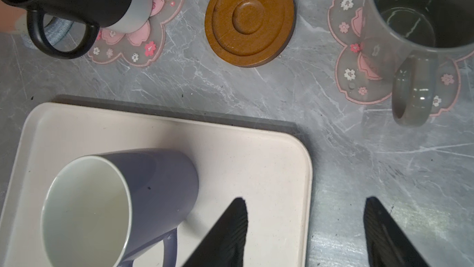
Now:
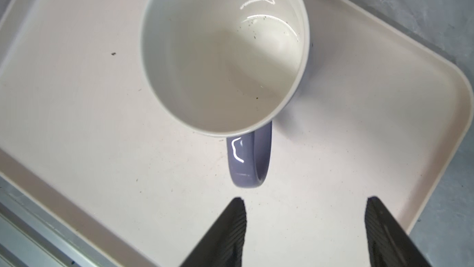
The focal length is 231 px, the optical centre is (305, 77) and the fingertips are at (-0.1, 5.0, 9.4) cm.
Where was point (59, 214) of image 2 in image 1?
out of view
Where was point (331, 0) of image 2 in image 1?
[195, 125]
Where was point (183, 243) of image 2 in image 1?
out of view
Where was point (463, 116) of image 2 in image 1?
[308, 168]
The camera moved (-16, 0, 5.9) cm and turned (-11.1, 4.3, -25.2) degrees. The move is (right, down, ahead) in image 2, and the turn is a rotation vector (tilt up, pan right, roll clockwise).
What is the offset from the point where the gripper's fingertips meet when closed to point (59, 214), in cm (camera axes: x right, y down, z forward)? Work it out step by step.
Same point in image 1: out of view, so can't triangulate
Depth by eye ≈ 19.6 cm
Right of the camera ≈ -20.9 cm
Down from the camera ≈ 10.9 cm
Offset = (right, down, depth) − fingertips = (-20.9, 10.9, 19.6) − (-0.1, 5.0, 9.4) = (-20.8, 5.9, 10.2) cm
Would closing now pinch that exact spot? no
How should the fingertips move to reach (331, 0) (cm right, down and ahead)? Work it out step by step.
Same point in image 1: (195, 125)
Lens distortion: small
Corrected for the turn = (195, 125) rotated by (11.1, -4.3, 25.2) degrees = (173, 25)
Disparity in x = 173 − 331 = -158 px
Pixels from centre = 173 − 305 = -132 px
Depth = (focal length × move right − pixels from centre × move ahead) / disparity = (231 × (-16) − (-132) × 5.9) / (-158) = (-3696 − (-778.8)) / (-158) = -2917.2 / (-158) = 18.5 cm
Right of the camera ≈ 2.1 cm
Down from the camera ≈ -5.8 cm
Offset = (right, down, depth) − fingertips = (2.1, -5.8, 18.5) − (-0.1, 5.0, 9.4) = (2.2, -10.8, 9.1) cm
Would closing now pinch that exact spot? no
